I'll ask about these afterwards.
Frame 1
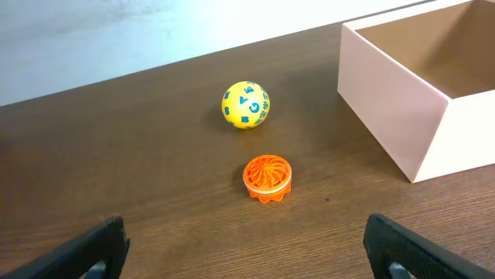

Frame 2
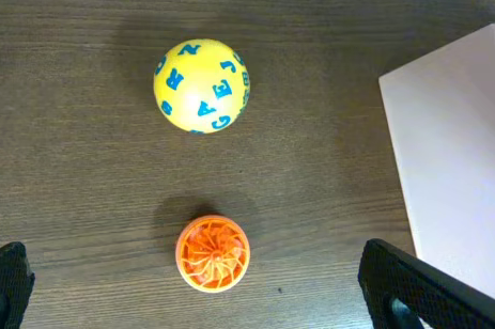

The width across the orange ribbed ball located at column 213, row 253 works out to 0.051 metres.
